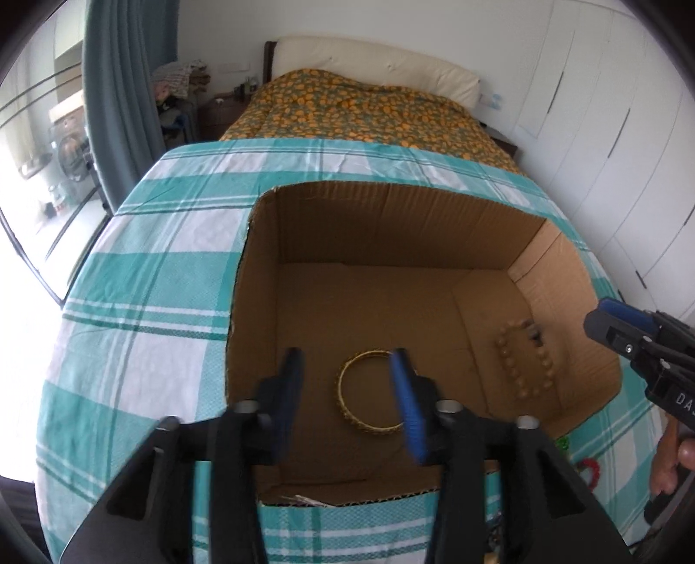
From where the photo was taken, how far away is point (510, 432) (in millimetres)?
65

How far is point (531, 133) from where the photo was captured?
175.2 centimetres

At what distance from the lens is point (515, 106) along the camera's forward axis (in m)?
1.768

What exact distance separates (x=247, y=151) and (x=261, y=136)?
857 mm

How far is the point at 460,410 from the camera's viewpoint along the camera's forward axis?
0.240 feet

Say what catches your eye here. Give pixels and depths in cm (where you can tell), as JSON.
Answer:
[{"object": "cardboard box", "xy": [391, 226], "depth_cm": 22.4}, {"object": "gold bangle", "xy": [369, 393]}]

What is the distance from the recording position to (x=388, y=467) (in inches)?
6.04

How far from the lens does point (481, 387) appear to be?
198 millimetres

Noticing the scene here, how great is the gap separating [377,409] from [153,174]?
48.2 cm

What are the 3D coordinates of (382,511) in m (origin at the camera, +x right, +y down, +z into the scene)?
(0.026, 0.155, 0.137)

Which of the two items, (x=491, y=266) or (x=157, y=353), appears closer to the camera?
(x=157, y=353)

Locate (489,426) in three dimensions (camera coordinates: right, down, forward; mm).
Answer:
(47, 45, 69)

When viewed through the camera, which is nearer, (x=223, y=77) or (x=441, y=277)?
(x=441, y=277)

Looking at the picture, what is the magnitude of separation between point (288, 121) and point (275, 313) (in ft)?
4.618

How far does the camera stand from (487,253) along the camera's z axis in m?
0.262

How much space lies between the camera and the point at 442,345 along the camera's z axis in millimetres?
220

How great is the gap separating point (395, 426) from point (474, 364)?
0.094 meters

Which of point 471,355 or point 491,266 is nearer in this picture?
point 471,355
